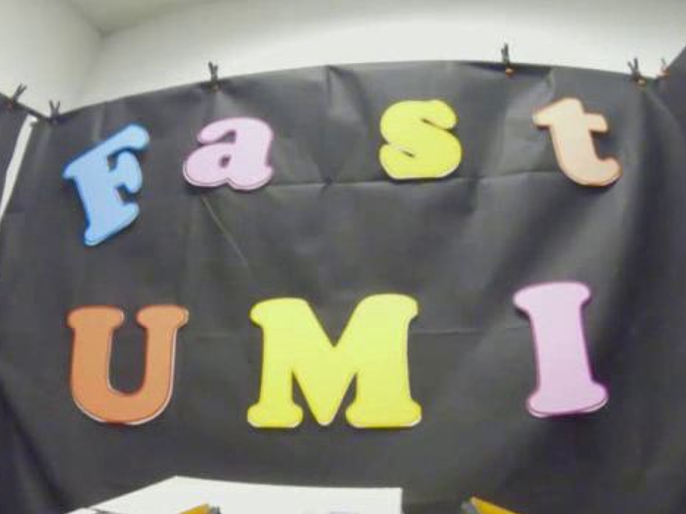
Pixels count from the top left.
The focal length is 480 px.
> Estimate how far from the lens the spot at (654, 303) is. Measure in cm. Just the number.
85.0
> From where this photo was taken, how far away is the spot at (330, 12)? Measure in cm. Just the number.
165.5
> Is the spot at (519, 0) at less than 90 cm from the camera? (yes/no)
No
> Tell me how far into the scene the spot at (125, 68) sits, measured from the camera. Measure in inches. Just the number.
70.6
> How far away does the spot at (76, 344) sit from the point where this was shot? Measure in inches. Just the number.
37.2
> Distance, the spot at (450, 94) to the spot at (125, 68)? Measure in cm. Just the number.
149.3
